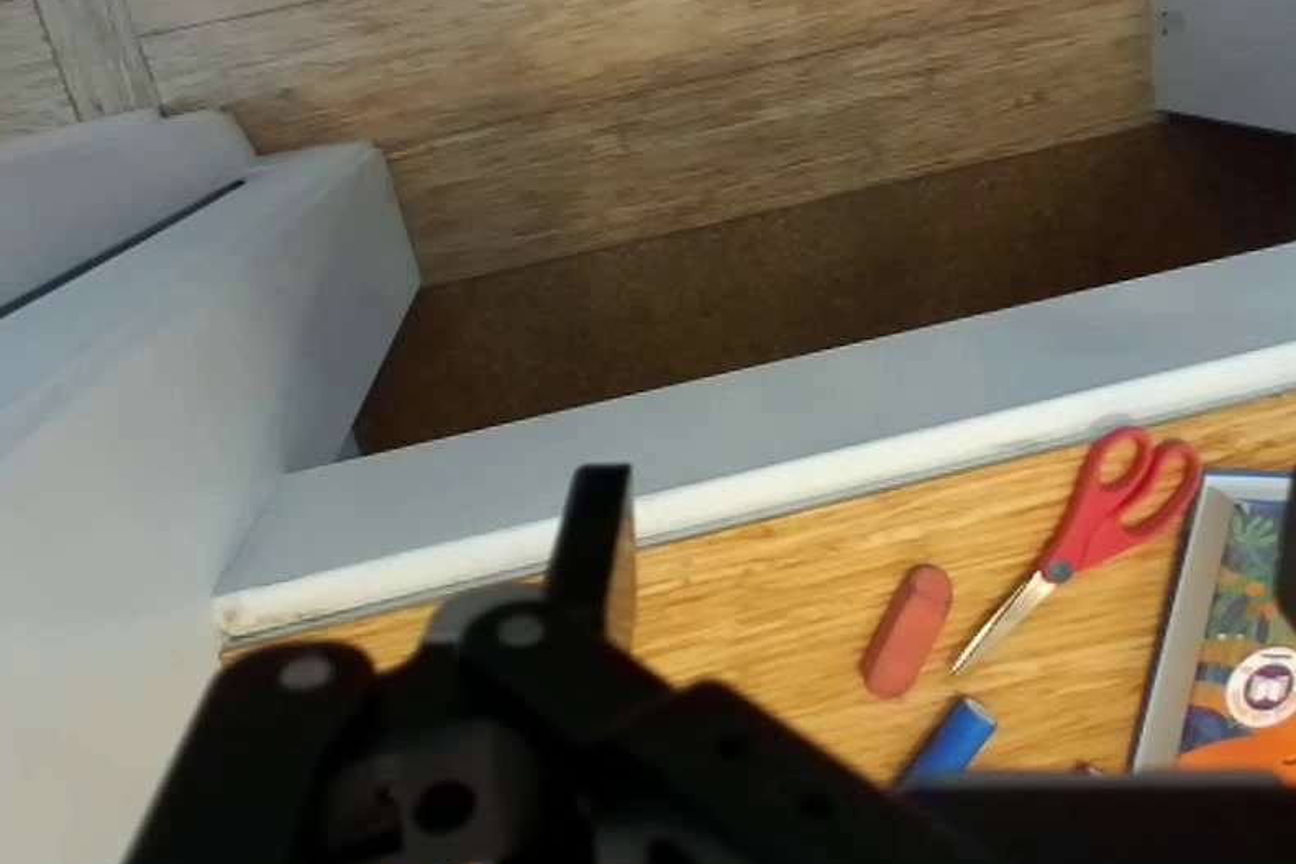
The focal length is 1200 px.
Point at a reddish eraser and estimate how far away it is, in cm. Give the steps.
Position in the image: (914, 617)
Endpoints: (876, 694), (938, 570)
Size in pixels = √((938 - 876)² + (694 - 570)²) = 139 px
Real size ≈ 5.9 cm
Distance from the camera = focal length · real size / size in pixels = 1200 · 5.9 / 139 = 50.9 cm
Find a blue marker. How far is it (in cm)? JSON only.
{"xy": [965, 728], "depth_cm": 51.4}
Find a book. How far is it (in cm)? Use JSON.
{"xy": [1250, 707], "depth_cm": 50.8}
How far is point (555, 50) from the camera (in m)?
1.142
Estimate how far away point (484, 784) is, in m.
0.115
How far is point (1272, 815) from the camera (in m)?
0.092
